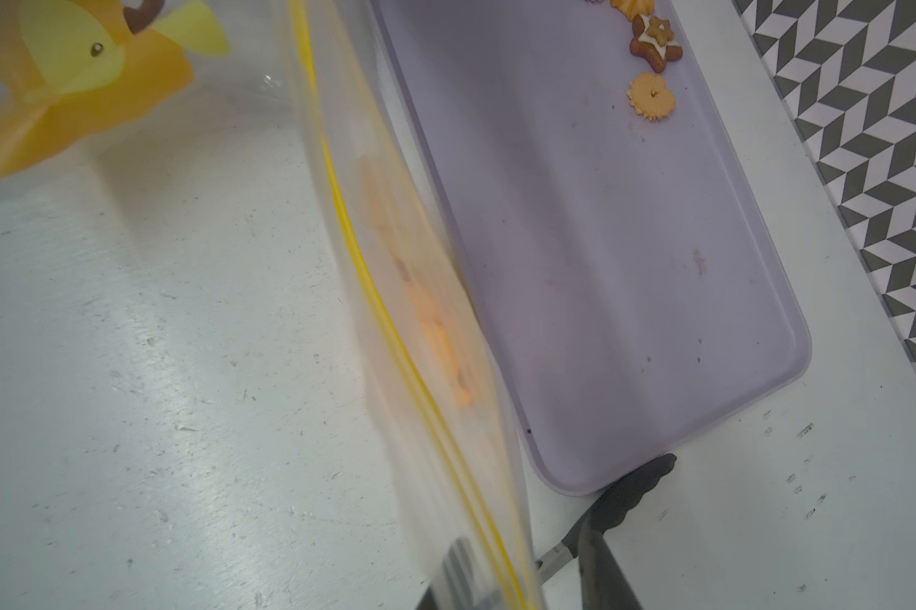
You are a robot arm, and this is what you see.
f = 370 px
Relative to my fingers, the chick bag at 75,97 is on my left.
The approach depth from the fingertips to the chick bag at 75,97 is about 14cm.
As shown by the wrist cam, the gripper reaches the chick bag at 75,97 in aim by moving up.
